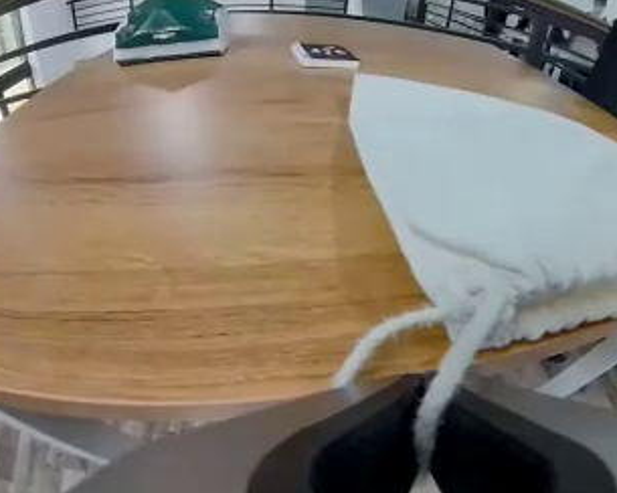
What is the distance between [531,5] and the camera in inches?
28.21

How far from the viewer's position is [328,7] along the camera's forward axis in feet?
17.340

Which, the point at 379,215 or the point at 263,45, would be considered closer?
the point at 379,215

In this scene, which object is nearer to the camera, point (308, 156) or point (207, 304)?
point (207, 304)

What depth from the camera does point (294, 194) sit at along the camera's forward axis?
7.37 inches

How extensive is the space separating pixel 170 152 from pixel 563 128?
0.359m

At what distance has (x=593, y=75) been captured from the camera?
47.3 cm

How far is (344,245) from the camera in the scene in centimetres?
15.7

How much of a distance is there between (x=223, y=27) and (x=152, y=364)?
0.481 metres

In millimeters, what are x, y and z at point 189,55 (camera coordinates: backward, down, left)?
(-419, -272, 192)

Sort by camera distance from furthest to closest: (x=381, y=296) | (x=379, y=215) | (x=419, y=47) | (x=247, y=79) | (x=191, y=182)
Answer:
(x=419, y=47) > (x=247, y=79) > (x=191, y=182) > (x=379, y=215) > (x=381, y=296)

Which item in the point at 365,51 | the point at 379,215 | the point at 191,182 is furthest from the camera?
the point at 365,51

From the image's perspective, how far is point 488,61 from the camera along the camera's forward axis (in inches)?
21.66

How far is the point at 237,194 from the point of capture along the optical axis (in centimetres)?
18.9

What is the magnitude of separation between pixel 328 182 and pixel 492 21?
454.1 centimetres

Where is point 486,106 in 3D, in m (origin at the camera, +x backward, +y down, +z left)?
(-0.247, -0.143, -0.169)

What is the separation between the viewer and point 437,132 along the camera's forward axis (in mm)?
216

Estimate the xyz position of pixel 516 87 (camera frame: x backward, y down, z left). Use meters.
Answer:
(-0.406, -0.288, -0.348)

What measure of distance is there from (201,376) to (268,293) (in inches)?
1.72

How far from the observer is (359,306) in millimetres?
131

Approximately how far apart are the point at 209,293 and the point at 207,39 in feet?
1.400

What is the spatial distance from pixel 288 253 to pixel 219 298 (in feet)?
0.126

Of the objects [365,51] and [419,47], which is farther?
[419,47]
